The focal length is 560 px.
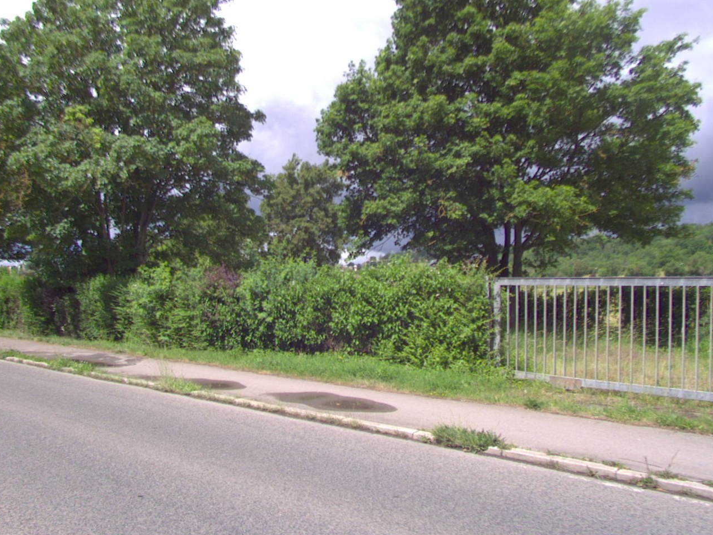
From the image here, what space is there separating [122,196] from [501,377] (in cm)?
1438

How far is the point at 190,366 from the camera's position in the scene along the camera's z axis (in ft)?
38.4

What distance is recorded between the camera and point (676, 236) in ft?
57.4

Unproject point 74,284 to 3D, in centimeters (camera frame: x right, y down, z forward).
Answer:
(-986, 59, 1877)

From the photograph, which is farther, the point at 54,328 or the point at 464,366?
the point at 54,328

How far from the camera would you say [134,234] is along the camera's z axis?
807 inches

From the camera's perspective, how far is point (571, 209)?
14.9m

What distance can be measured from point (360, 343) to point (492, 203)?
9196mm

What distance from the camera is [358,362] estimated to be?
422 inches

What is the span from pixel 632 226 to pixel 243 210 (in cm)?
1257

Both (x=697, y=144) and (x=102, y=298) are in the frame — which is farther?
(x=697, y=144)

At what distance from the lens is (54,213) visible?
1803 centimetres

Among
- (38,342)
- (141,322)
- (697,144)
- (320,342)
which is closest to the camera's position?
(320,342)

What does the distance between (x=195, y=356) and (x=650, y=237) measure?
1353 cm

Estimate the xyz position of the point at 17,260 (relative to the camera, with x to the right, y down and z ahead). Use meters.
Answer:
(-20.07, -0.39, 31.45)

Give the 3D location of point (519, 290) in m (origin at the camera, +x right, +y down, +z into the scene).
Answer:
(2.73, 0.39, 9.74)

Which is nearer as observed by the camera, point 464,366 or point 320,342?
point 464,366

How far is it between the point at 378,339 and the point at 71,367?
6349mm

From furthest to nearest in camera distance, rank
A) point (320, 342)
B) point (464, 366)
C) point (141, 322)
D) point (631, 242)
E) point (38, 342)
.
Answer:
point (631, 242) → point (38, 342) → point (141, 322) → point (320, 342) → point (464, 366)

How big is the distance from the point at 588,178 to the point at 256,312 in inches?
509

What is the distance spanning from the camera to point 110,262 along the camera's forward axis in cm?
1899

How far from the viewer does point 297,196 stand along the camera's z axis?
3820 cm

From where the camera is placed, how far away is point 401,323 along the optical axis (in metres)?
10.6
